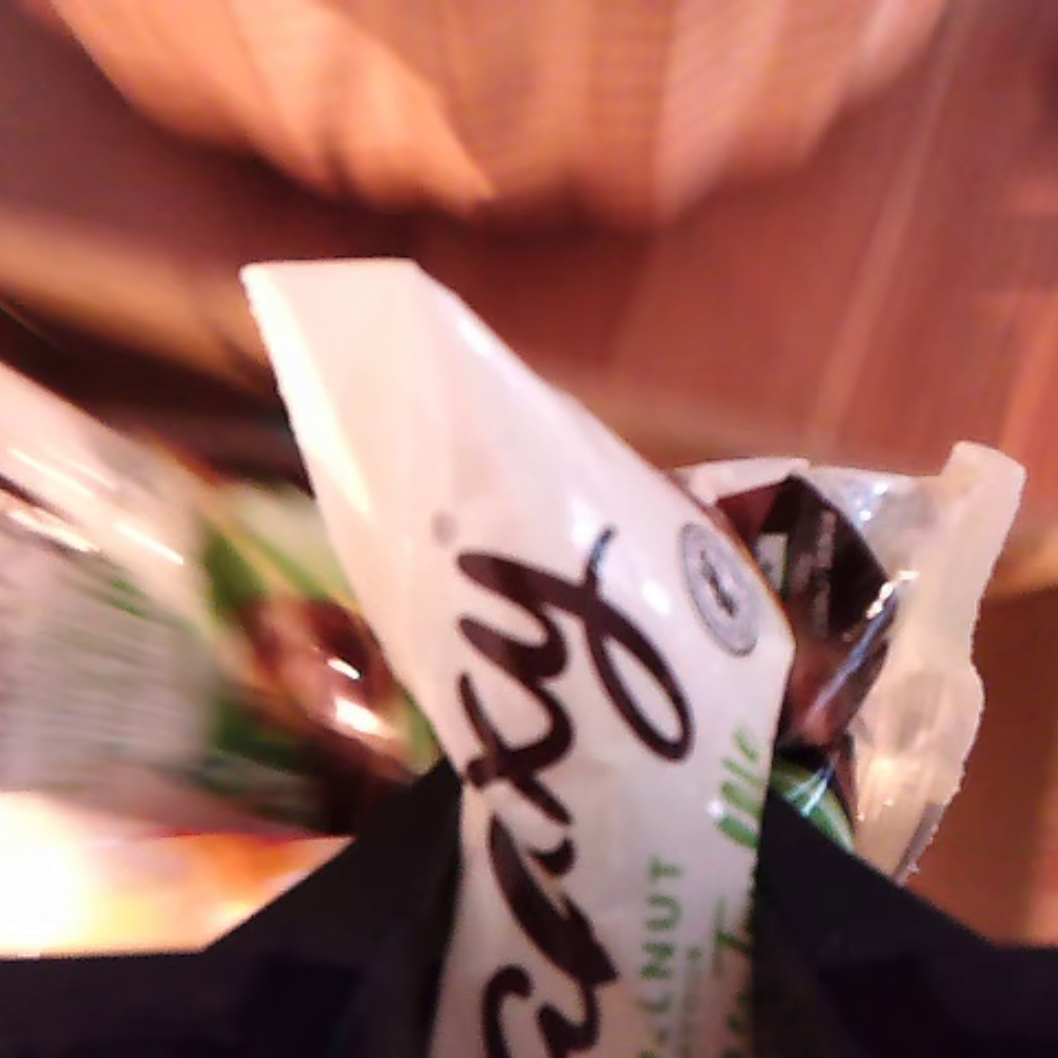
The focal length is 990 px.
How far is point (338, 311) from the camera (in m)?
0.091
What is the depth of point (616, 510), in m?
0.087
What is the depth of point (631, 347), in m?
0.215
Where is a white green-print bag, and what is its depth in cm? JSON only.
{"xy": [558, 730], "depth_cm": 8.3}
